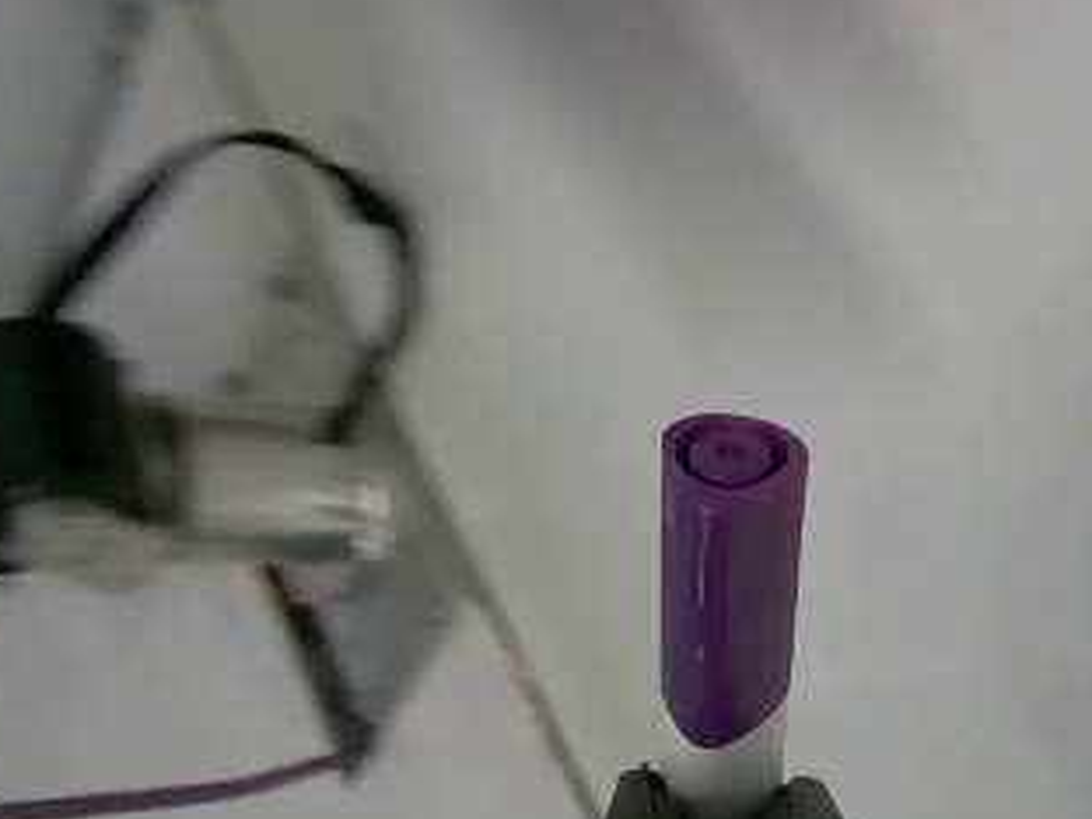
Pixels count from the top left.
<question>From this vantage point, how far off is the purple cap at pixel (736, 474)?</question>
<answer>around 11.2 cm</answer>
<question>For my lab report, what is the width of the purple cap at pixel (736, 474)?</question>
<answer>around 1.1 cm</answer>
